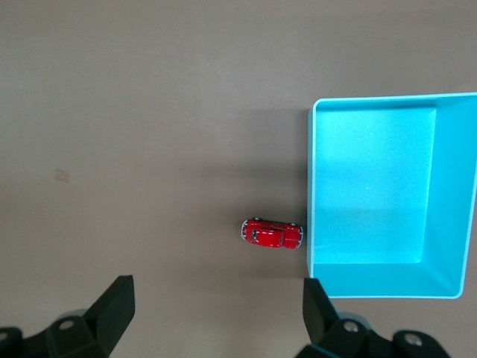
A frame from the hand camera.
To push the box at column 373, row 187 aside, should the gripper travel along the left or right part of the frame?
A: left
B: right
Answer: B
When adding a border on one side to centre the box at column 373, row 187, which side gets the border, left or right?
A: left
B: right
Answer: B
